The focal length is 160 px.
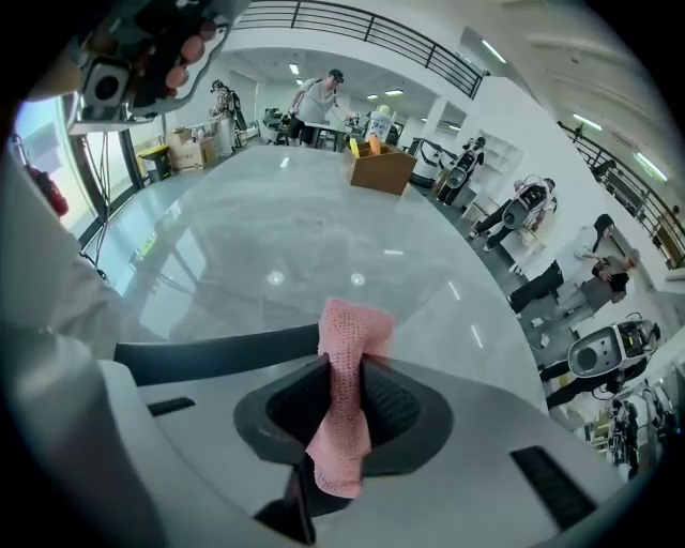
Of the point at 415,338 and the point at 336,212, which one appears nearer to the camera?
the point at 415,338

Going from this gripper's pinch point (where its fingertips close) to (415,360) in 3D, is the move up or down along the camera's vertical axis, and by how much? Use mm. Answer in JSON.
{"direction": "down", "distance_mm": 39}

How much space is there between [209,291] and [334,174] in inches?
17.54

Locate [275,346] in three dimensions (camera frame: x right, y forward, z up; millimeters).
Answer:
(-64, 134, -65)

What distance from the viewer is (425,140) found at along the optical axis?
283.9 cm

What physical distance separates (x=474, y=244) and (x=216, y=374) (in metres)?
3.33

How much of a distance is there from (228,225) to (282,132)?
2.28 meters

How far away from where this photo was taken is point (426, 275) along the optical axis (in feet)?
0.80

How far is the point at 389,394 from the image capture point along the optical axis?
0.07 metres

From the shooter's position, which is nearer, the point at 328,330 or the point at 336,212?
the point at 328,330

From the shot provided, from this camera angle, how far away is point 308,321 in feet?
0.52

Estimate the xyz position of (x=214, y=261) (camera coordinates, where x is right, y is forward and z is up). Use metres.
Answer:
(-0.166, 0.171, 0.017)

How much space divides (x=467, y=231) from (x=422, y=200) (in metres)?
3.05

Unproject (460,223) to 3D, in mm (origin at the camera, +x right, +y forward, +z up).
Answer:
(2344, 2799, 1053)

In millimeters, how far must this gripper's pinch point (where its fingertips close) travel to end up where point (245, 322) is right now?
97

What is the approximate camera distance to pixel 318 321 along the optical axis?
0.524ft

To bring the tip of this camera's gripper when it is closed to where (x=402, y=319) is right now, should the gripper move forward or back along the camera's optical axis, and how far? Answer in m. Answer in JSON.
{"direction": "forward", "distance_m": 0.077}

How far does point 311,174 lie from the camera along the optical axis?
0.40 metres

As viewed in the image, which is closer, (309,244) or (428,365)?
(428,365)

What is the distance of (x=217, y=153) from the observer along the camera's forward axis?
2.22 meters

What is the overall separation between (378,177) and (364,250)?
27.8cm

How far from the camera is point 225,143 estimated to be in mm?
2177

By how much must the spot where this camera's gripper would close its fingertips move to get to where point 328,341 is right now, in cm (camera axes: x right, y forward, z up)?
(-0.4, -1.2, 1.2)

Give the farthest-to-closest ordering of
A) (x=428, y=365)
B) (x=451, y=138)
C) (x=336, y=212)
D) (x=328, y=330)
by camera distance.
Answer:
(x=451, y=138) → (x=336, y=212) → (x=428, y=365) → (x=328, y=330)

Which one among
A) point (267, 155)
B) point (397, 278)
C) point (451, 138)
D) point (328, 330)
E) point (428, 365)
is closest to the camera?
point (328, 330)

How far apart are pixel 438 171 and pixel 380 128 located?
4195 millimetres

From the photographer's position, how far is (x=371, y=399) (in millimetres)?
80
